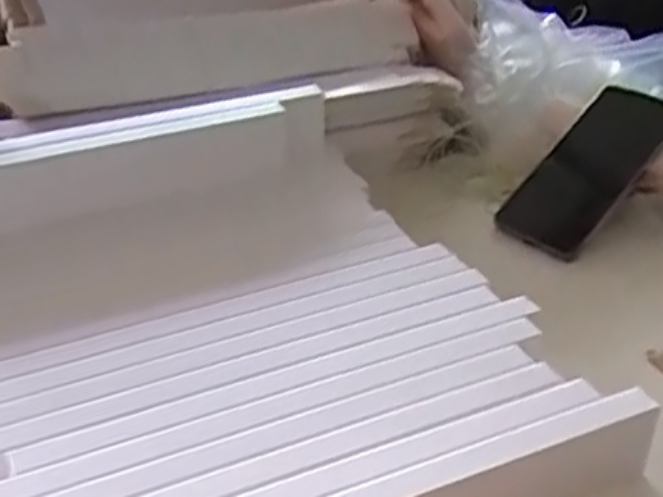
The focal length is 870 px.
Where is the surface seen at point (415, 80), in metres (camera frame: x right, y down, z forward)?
(0.066, -0.133, 0.690)

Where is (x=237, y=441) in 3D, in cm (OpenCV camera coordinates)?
(-4.8, 9.7, 44.0)

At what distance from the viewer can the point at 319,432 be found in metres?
0.447

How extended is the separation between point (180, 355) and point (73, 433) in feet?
0.236

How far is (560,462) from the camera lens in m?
0.440

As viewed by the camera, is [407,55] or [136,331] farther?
[407,55]

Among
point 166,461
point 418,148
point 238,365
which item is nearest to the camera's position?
point 166,461

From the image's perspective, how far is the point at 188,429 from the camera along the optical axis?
0.446m

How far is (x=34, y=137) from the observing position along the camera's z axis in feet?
1.983

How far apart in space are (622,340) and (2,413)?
383 mm

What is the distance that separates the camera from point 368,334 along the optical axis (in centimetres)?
50.0

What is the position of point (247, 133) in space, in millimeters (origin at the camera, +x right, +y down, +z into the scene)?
(-62, -86, 649)

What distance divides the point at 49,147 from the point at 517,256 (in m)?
0.354

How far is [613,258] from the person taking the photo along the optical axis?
0.644m

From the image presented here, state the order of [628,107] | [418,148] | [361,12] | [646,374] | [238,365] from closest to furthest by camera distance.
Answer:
[238,365]
[646,374]
[628,107]
[418,148]
[361,12]

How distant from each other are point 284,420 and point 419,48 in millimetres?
421

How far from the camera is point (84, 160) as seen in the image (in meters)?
0.598

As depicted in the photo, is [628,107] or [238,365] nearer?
[238,365]

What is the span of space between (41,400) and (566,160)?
430mm

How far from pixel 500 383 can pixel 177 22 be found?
469 millimetres

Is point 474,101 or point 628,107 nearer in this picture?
point 628,107

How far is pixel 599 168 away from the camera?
2.186 feet

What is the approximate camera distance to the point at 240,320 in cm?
51.2
